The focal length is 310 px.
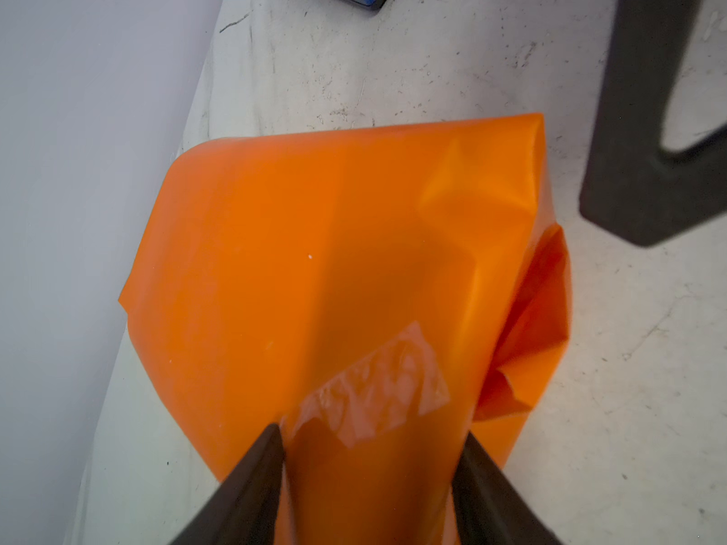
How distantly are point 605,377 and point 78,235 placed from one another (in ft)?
1.66

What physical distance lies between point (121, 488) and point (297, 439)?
14.39 inches

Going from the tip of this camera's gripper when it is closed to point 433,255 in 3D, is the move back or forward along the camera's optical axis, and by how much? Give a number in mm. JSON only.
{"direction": "back", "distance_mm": 18}

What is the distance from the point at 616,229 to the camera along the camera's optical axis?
0.204ft

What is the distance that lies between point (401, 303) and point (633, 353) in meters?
0.10

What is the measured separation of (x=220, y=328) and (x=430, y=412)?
9.5 centimetres

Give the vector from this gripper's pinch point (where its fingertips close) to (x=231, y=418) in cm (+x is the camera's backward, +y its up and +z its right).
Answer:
(-1.9, 0.0, -4.9)

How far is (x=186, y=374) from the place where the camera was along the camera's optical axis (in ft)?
0.45

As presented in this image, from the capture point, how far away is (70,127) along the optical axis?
1.155 feet

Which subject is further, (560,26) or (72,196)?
(72,196)

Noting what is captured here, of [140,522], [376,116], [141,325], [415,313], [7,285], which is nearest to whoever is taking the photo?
[415,313]

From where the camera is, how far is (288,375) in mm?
99

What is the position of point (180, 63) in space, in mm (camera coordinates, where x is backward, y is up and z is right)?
(-420, 267, -248)

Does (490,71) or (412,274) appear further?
(490,71)

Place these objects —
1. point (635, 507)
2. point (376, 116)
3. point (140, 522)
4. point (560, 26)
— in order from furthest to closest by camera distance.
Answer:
point (140, 522) > point (376, 116) > point (560, 26) > point (635, 507)

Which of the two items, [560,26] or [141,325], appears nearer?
[560,26]

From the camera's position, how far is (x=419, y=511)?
0.07 meters

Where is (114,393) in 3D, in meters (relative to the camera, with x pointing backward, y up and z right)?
(-0.379, -0.137, -0.301)

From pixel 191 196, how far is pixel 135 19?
0.37 metres

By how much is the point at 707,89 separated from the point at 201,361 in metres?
0.22

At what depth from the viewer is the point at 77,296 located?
377mm

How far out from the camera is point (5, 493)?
355mm

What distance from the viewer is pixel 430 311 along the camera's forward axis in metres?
0.07

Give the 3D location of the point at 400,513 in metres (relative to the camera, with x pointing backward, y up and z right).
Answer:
(-0.070, -0.051, 0.009)

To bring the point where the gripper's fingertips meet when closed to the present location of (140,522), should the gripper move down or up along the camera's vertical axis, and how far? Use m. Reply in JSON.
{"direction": "down", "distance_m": 0.165}

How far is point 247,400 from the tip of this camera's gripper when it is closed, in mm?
45

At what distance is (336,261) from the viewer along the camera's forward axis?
97mm
